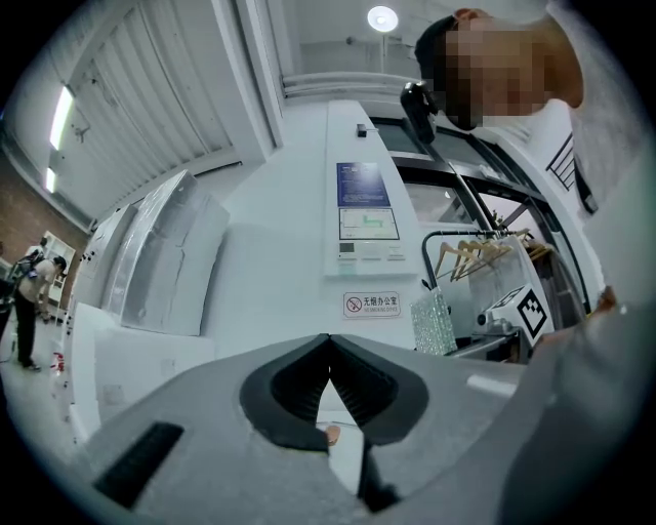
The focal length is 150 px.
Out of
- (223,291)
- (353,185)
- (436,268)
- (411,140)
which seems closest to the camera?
(223,291)

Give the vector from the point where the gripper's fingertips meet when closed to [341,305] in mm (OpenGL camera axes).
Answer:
(50, -145, -539)

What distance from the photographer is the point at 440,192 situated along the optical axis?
1484 millimetres

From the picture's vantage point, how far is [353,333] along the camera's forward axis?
59.2cm

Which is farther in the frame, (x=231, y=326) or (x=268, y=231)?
(x=268, y=231)

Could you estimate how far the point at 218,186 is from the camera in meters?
1.12

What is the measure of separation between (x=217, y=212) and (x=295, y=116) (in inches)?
84.56

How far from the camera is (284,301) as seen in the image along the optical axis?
664 millimetres

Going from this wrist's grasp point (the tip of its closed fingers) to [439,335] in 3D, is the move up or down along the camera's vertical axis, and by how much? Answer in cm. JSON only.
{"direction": "down", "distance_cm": 4.2}

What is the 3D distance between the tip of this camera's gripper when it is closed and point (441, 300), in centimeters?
14.4

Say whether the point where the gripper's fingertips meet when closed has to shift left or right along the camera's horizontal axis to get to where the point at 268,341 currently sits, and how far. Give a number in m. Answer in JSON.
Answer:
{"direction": "left", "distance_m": 0.263}

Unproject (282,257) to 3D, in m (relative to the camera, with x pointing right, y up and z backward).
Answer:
(-0.231, 0.006, -0.762)

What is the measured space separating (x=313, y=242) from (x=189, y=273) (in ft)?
1.96

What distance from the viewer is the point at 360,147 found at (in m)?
1.17

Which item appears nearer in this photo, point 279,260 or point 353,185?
point 279,260

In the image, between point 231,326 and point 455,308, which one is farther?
point 455,308

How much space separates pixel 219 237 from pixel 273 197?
433 millimetres

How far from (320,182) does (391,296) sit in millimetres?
843

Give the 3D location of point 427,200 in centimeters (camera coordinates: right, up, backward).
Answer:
(105.6, 62.2, -142.1)

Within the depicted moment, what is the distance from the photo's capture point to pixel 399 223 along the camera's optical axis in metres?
0.77

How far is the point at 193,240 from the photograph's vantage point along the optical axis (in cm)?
55.7

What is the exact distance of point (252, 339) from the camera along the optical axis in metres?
0.59

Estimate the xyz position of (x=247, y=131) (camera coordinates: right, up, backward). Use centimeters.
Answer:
(-63.0, 99.6, -92.5)

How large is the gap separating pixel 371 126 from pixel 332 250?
170.2cm

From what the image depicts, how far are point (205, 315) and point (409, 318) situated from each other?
970 mm

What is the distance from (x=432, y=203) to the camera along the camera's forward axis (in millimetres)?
1405

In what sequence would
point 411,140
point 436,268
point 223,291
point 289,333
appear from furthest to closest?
1. point 411,140
2. point 436,268
3. point 223,291
4. point 289,333
